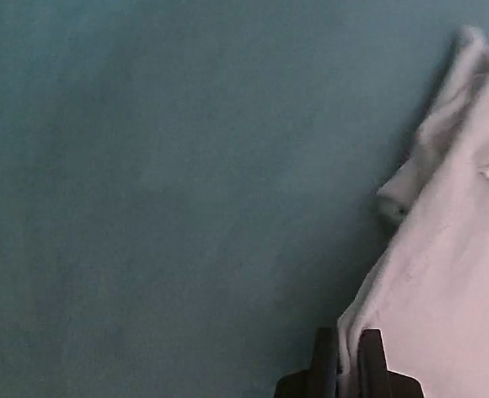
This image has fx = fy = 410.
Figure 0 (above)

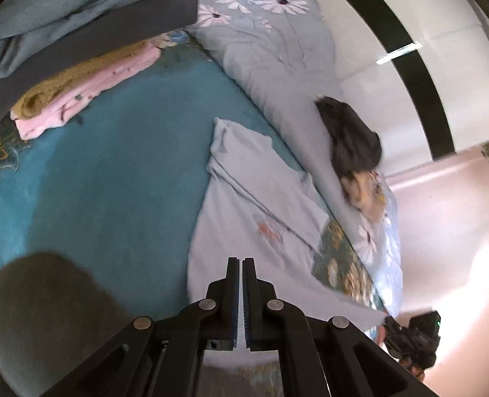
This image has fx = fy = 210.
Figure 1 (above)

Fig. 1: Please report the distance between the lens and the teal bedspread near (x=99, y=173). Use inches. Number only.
10.0
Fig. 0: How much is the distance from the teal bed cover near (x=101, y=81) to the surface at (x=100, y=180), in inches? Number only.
1.2
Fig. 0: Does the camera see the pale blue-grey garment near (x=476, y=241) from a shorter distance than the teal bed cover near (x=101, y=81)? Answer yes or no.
no
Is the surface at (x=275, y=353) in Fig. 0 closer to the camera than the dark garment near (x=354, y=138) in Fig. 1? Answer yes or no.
yes
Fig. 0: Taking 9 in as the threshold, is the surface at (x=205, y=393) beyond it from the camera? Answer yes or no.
no
